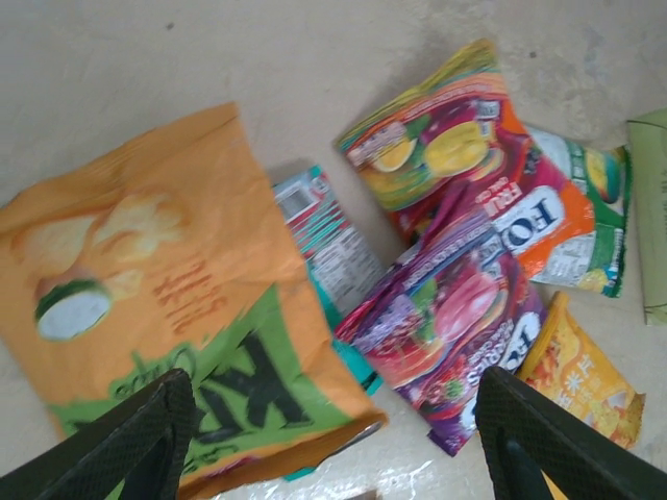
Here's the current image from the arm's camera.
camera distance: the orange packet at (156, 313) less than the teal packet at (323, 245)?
Yes
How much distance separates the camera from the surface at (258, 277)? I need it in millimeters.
~195mm
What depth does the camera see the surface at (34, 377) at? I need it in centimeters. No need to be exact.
~19cm
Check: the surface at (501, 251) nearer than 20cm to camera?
No
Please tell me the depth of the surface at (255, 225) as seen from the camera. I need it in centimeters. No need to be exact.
~19cm
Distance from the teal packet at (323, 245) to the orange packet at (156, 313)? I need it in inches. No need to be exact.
~4in
